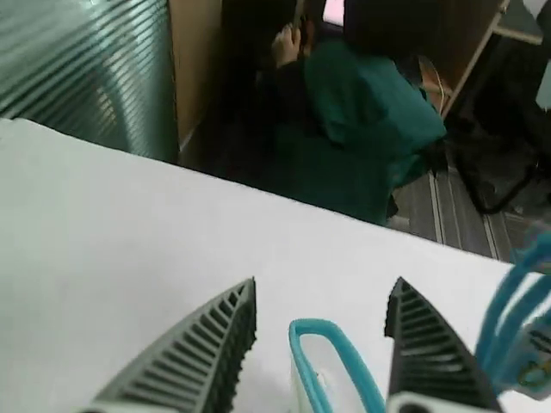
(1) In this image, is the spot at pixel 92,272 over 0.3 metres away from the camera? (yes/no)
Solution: yes
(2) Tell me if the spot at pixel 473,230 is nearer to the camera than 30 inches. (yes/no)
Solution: no
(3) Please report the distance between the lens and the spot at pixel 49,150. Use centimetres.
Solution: 55.6
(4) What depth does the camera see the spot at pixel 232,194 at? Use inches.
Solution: 21.8
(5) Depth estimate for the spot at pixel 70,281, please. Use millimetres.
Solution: 428
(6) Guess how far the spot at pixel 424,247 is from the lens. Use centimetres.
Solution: 54.7
